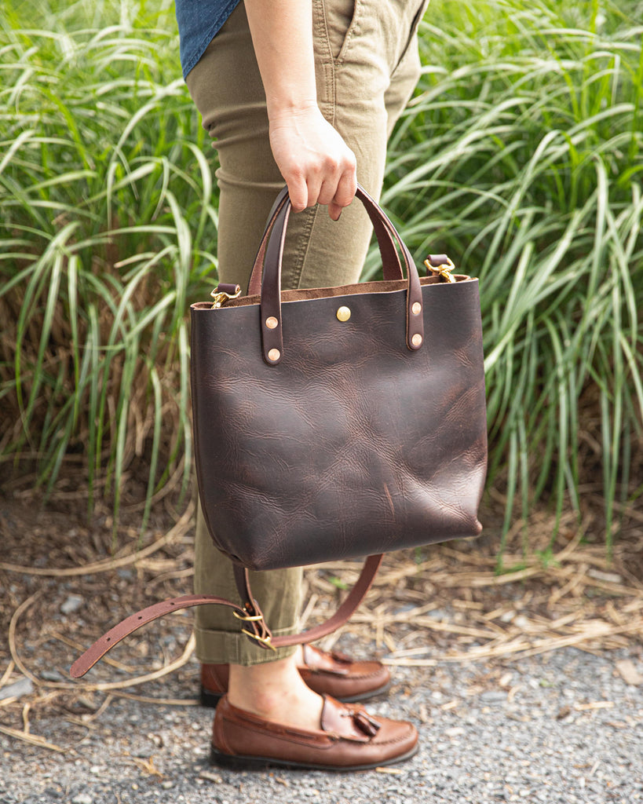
Give me the longest visible dimension of the brown leather loafer at (310,747).
Answer:
About 0.9 ft
Looking at the brown leather loafer at (310,747), how wide is it?
Answer:
About 0.3 ft
Need the shoe sole at (295,765)'s length.
Answer:
About 0.9 ft
Quick check: how far is the pants cuff at (236,648) from the shoe sole at (295,765)?
Answer:
About 0.6 ft
Depth of the shoe sole at (295,765) from the viewer?
Answer:
About 5.0 ft
